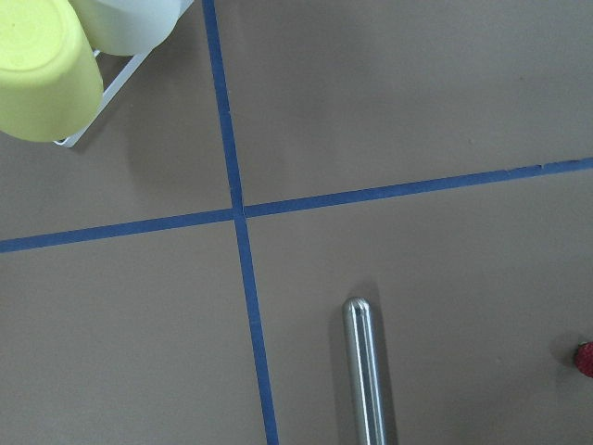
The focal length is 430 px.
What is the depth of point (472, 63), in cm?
37.0
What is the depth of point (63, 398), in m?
0.353
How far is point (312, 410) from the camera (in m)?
0.367
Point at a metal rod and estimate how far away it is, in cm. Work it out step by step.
Pixel: (357, 308)
Edge pixels: (350, 373), (377, 370)
Span in pixels = √((377 - 350)² + (373 - 370)²) = 27 px
Real span ≈ 2.2 cm
Depth = focal length × real span / span in pixels = 430 × 2.2 / 27 = 35.0 cm
